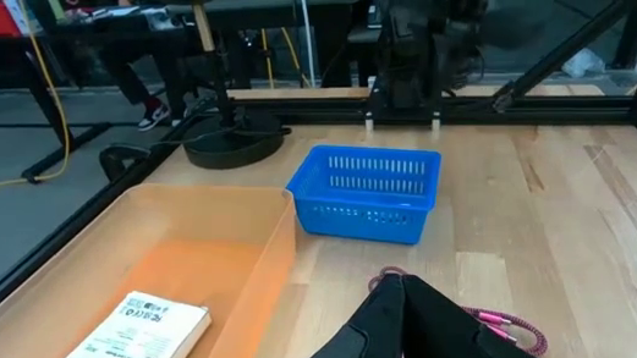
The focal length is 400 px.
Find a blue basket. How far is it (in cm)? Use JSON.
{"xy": [363, 188], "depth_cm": 49.6}
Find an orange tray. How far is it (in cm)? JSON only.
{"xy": [190, 244], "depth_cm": 44.0}
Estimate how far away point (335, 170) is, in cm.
49.3
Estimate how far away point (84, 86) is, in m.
3.588
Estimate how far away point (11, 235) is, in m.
1.975
